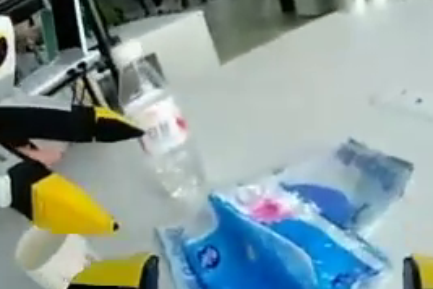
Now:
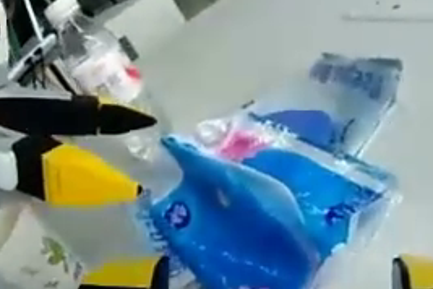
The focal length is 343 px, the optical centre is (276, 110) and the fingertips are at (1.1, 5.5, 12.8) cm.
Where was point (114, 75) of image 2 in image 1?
[165, 123]
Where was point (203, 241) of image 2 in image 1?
[228, 282]
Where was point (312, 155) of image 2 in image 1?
[328, 230]
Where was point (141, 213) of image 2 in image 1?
[176, 250]
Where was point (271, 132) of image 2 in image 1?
[297, 203]
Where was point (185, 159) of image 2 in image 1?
[223, 214]
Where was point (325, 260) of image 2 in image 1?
out of view
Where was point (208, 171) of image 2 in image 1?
[242, 229]
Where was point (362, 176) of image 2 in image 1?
[366, 255]
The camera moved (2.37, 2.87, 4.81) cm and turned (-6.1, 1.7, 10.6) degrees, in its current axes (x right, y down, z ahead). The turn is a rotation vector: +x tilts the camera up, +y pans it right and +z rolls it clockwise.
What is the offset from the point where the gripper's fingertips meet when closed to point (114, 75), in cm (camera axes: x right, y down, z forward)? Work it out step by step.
In image 1: (165, 123)
Lens distortion: too large to triangulate
Depth by eye: about 27.7 cm
Right of the camera: about -14.3 cm
Down from the camera: about -3.1 cm
Offset = (right, down, depth) - fingertips = (-14.3, -3.1, 27.7) - (1.1, 5.5, 12.8) = (-15.4, -8.6, 14.9) cm
Between the fingers? no
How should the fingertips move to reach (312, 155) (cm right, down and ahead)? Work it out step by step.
In image 1: (328, 230)
Lens distortion: too large to triangulate
Depth by eye: about 20.7 cm
Right of the camera = (x - centre x) * depth / focal length = (312 - 276) * 20.7 / 343 = 2.2 cm
Down from the camera = (y - centre y) * depth / focal length = (155 - 110) * 20.7 / 343 = 2.7 cm
Offset = (right, down, depth) - fingertips = (2.2, 2.7, 20.7) - (1.1, 5.5, 12.8) = (1.1, -2.8, 7.9) cm
Between the fingers? no
